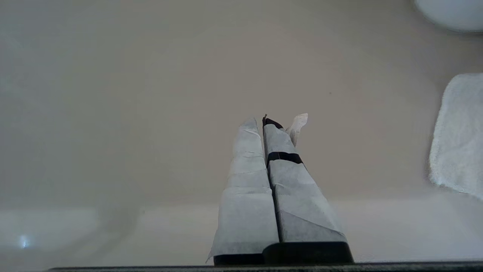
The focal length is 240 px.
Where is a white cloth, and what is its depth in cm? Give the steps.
Location: (458, 136)
Edge pixels: (455, 75), (455, 190)
Span in pixels = 190 − 75 = 115 px
True span ≈ 12.7 cm
Distance from the camera = focal length × true span ÷ span in pixels = 240 × 12.7 ÷ 115 = 26.5 cm
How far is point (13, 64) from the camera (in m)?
0.286
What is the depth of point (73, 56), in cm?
28.7
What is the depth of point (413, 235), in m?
0.236
